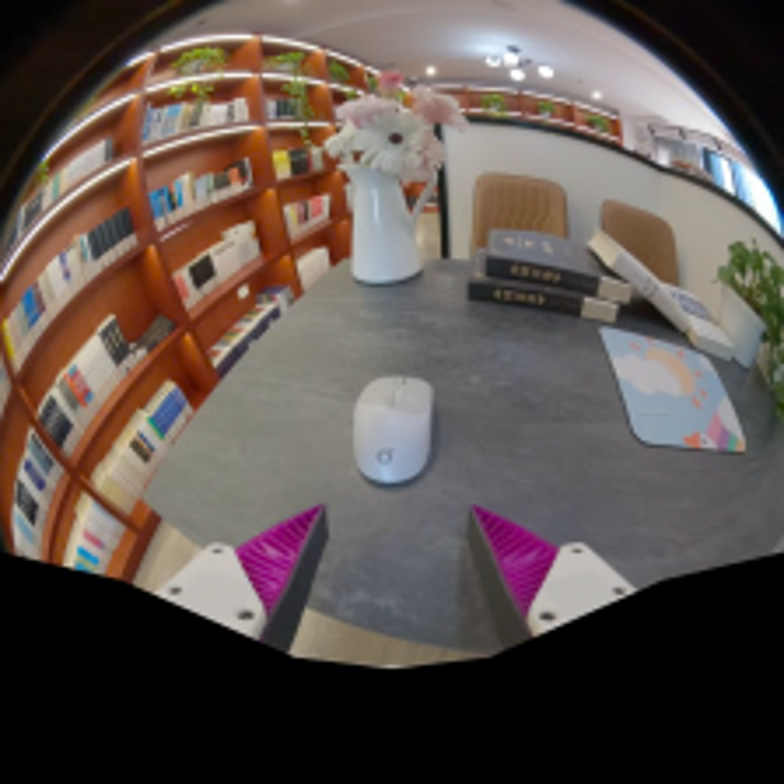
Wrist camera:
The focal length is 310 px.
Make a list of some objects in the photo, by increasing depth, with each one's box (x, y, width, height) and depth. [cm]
- white computer mouse: [354, 378, 80, 105]; 23.3 cm
- black book: [476, 231, 158, 73]; 38.2 cm
- black book: [469, 273, 151, 49]; 40.7 cm
- white pitcher vase: [340, 164, 98, 120]; 43.3 cm
- brown chair: [472, 172, 95, 84]; 103.2 cm

